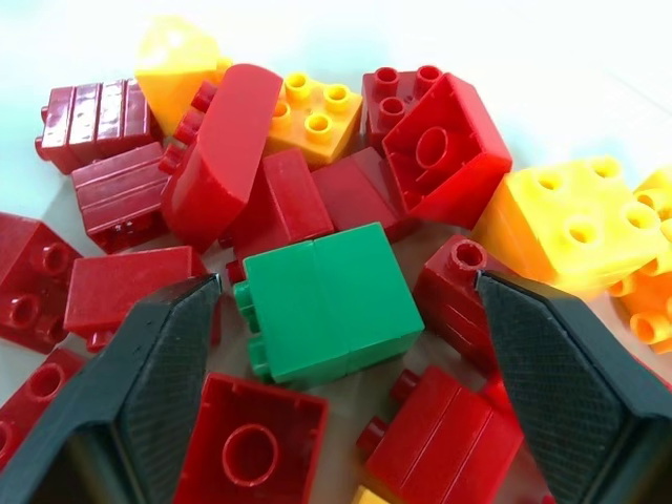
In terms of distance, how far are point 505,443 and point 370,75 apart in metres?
0.122

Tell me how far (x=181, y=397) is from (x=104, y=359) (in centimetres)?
1.6

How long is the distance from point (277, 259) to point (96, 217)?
59 millimetres

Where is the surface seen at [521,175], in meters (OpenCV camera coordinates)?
(0.050, -0.020, 0.108)

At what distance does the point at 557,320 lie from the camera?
0.071 m

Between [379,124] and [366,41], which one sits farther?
[366,41]

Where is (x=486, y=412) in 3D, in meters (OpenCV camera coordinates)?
(0.037, 0.038, 0.096)

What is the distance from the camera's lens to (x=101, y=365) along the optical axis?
0.063 metres

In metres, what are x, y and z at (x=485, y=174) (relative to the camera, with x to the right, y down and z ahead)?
(0.041, -0.020, 0.109)

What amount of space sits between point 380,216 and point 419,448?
63 mm

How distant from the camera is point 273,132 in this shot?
0.133 metres

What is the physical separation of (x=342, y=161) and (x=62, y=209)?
0.097m

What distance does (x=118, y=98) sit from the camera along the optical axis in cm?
14.3

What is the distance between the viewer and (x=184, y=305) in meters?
0.078

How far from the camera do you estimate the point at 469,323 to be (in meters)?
0.109

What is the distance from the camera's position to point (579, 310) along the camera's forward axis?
73mm

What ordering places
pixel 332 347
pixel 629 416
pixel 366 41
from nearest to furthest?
pixel 629 416 → pixel 332 347 → pixel 366 41

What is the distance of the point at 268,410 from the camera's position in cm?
10.1

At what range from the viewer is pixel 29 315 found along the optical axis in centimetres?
10.5

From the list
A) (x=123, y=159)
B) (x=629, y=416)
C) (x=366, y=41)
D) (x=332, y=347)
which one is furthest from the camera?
(x=366, y=41)

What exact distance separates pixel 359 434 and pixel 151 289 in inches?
2.56

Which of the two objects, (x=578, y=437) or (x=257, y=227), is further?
(x=257, y=227)

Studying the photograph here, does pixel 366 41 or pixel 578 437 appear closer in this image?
pixel 578 437
